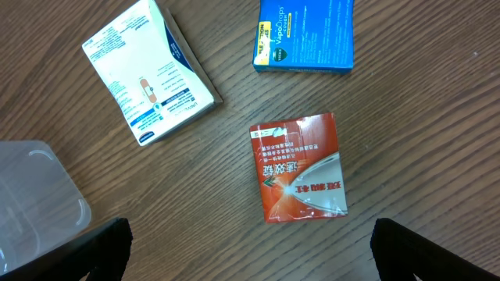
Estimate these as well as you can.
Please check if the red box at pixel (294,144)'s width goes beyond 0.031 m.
yes
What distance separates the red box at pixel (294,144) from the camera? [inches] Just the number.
8
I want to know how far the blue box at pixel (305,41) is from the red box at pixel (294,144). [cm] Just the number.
8
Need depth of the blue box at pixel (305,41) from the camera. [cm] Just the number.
20
